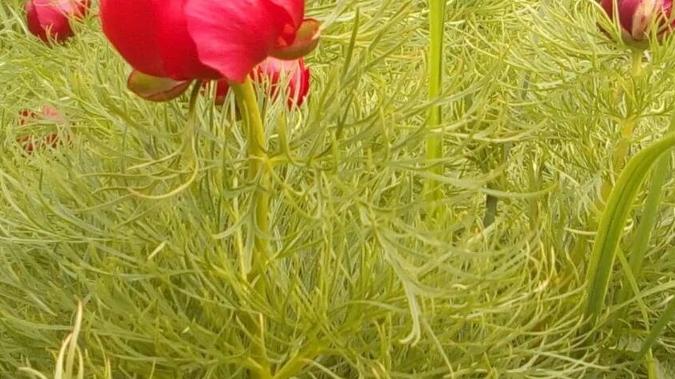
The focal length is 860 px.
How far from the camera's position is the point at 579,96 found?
28.3 inches

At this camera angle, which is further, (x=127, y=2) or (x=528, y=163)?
(x=528, y=163)

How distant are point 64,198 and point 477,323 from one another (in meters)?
0.28

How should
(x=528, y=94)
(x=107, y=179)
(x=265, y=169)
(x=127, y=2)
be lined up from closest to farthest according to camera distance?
1. (x=127, y=2)
2. (x=265, y=169)
3. (x=107, y=179)
4. (x=528, y=94)

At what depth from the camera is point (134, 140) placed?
1.69 feet

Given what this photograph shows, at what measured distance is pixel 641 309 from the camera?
632 millimetres

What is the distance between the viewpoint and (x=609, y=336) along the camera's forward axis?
63 centimetres

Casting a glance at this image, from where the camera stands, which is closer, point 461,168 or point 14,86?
point 461,168

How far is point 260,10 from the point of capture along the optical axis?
359mm

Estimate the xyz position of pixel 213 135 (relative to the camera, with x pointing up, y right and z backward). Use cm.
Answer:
(3, -6, -44)

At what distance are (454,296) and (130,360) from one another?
0.64 feet

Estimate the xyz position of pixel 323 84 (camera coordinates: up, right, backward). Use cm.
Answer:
(6, -1, -49)

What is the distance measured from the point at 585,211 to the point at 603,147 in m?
0.07

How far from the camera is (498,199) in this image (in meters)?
0.66

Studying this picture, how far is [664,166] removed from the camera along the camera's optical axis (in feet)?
1.87

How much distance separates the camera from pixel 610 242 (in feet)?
1.87

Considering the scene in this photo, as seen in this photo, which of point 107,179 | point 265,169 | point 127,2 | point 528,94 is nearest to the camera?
point 127,2

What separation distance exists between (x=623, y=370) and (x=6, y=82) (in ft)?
2.33

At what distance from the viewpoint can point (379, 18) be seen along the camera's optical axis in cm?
46

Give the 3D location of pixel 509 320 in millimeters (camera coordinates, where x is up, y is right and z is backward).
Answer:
(-88, 117, -571)

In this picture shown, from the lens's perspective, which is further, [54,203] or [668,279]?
[668,279]

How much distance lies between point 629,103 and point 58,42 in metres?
0.51

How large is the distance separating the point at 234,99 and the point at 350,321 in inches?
5.9
